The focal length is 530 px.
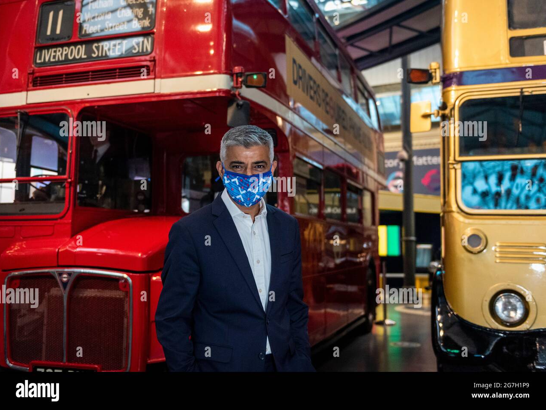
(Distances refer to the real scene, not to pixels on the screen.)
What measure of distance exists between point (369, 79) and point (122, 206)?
84.4ft

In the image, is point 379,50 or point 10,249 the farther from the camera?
point 379,50

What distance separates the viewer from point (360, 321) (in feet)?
31.1

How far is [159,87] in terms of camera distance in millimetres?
4355

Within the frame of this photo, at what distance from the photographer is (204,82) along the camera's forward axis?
13.9 ft

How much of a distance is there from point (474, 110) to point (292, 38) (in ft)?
7.08

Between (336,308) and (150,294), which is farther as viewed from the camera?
(336,308)

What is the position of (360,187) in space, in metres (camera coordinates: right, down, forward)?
(1.45, -0.29, 8.84)

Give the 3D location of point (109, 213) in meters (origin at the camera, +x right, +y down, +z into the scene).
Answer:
(-1.45, 0.08, 4.74)

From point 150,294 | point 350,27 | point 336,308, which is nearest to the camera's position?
point 150,294

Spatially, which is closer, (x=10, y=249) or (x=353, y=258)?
(x=10, y=249)

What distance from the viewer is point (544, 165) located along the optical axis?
4.15 metres

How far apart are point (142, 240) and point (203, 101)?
1.24 meters

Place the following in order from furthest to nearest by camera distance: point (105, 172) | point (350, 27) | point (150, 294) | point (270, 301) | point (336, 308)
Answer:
point (350, 27), point (336, 308), point (105, 172), point (150, 294), point (270, 301)

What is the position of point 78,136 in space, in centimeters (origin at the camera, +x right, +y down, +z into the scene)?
(-163, -57, 447)

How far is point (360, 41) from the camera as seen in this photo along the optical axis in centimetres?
1456

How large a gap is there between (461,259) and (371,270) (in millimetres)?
5790

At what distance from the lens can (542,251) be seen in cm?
409

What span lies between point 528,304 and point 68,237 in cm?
359

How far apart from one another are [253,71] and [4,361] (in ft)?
10.2

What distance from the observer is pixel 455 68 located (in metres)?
4.49

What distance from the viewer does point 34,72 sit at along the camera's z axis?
186 inches

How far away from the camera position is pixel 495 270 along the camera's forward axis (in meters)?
4.12
